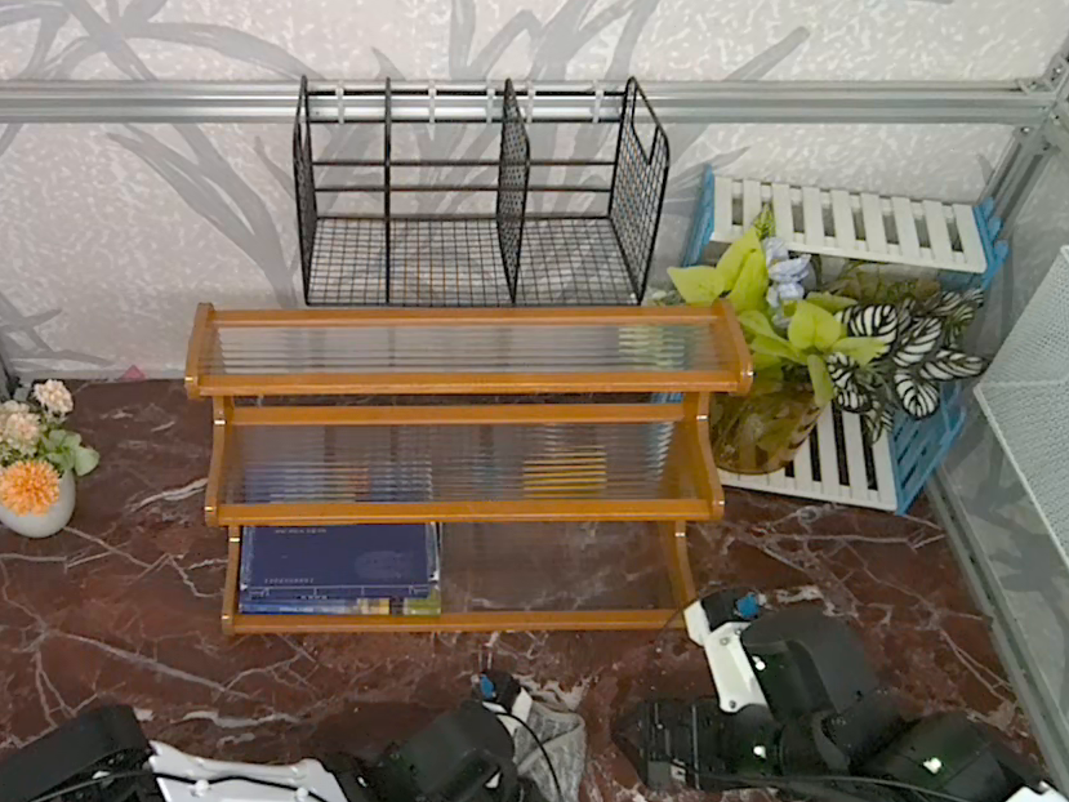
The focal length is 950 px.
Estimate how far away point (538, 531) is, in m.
1.09
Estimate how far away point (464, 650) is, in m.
0.99
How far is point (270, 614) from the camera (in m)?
0.99
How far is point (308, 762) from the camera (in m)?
0.64
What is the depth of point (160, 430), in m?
1.18
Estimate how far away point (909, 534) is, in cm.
108.0
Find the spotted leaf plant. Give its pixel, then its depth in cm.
(923, 353), 89.9 cm
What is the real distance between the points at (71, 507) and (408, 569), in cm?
39.5
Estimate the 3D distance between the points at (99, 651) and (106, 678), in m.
0.03
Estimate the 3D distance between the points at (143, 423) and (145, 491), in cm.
11.1
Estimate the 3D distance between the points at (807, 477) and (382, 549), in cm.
51.3
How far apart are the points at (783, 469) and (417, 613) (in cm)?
47.7
